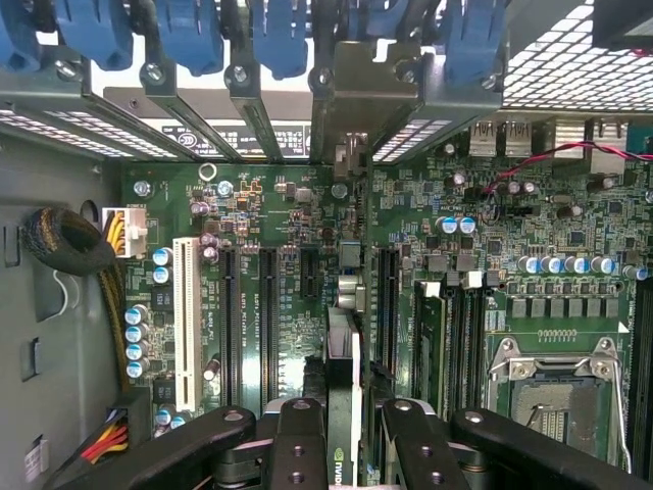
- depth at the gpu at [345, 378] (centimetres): 13.4
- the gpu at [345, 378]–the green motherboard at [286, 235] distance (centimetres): 9.3
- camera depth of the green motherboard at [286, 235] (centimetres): 20.8
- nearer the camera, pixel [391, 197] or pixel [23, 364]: pixel [23, 364]
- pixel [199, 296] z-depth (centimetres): 20.5
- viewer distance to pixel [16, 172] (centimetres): 13.9
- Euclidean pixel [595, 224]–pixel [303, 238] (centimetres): 15.8
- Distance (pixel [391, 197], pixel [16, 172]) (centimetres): 15.8
